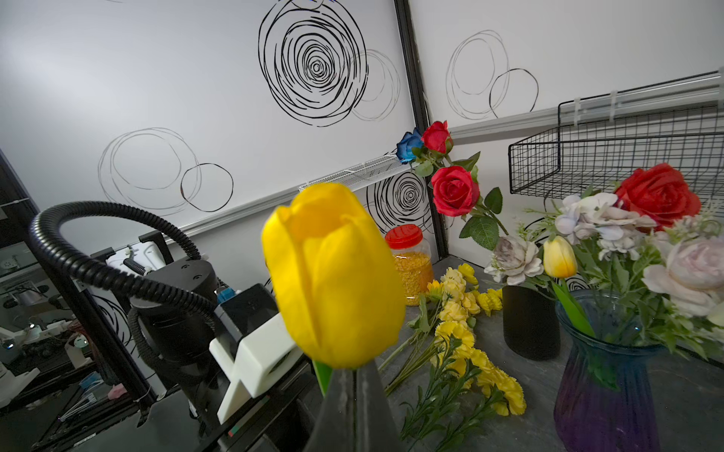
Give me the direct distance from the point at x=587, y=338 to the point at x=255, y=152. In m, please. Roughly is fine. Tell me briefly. ~0.74m
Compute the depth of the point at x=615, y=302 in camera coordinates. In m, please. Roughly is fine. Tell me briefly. 0.28m.
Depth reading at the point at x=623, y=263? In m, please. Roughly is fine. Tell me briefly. 0.29m.
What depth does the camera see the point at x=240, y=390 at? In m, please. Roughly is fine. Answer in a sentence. It's roughly 0.15m from the lens.
